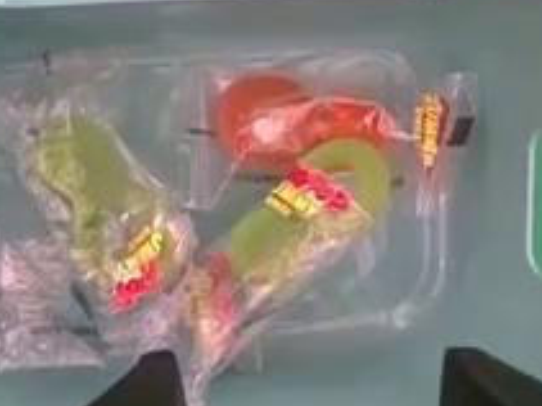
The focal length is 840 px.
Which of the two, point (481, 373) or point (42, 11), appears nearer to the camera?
point (481, 373)

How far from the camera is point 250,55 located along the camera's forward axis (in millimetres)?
210

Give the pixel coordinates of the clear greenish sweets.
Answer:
(170, 247)

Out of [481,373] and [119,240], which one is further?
[119,240]

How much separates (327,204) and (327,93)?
0.034 m

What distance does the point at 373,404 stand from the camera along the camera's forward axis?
0.660 ft

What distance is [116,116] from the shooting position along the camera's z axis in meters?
0.204

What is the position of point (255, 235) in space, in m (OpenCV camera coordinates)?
(-0.004, 0.008, 0.193)

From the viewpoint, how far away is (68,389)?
209 millimetres

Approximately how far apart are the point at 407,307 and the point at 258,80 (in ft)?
0.243

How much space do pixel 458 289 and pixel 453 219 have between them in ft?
0.060

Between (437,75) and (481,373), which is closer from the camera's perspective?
(481,373)

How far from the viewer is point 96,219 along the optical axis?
0.190m

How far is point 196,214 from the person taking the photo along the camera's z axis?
206mm

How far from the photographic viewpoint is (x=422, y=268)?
230 millimetres

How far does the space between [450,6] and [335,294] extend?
8.1 centimetres

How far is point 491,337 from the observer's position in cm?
20.5

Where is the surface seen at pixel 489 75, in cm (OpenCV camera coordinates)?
(5.1, -2.9, 20.1)
